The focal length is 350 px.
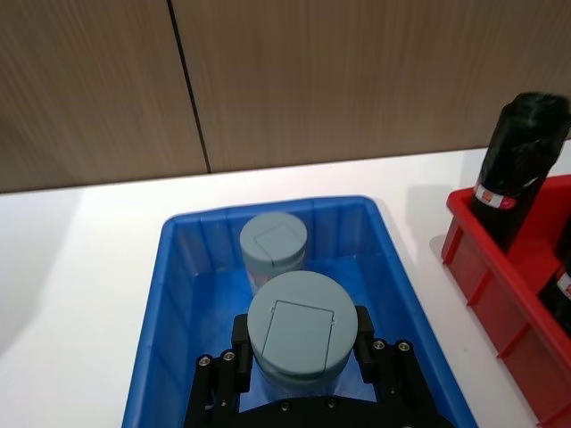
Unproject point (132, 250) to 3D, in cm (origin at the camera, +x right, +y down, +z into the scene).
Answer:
(-15.9, 4.2, 36.2)

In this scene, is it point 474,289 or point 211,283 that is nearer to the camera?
point 474,289

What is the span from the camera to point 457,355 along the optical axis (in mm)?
268

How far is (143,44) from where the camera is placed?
336 millimetres

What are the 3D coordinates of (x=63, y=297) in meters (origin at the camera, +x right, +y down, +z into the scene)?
(-0.209, 0.082, 0.326)

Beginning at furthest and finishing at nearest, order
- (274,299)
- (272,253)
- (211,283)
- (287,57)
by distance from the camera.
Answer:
(287,57), (211,283), (272,253), (274,299)

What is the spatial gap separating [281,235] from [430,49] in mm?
283

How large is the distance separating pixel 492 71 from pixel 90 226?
0.492 metres

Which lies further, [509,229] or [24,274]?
[24,274]

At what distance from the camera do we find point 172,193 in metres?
0.416

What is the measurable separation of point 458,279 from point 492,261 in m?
0.070

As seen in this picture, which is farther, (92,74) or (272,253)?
(92,74)

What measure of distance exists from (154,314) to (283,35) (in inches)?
11.21

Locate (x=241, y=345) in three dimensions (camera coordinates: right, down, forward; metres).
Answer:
(-0.021, 0.064, 0.165)

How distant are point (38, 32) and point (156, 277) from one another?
0.256 metres

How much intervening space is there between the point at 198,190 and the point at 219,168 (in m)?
0.040

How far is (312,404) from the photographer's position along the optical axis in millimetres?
120

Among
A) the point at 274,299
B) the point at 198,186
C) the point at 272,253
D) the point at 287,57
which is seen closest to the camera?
the point at 274,299

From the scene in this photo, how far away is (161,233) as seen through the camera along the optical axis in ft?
0.947

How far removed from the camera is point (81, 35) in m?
0.323

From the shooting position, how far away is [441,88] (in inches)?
16.34

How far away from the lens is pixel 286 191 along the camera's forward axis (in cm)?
41.9

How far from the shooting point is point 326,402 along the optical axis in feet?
0.396
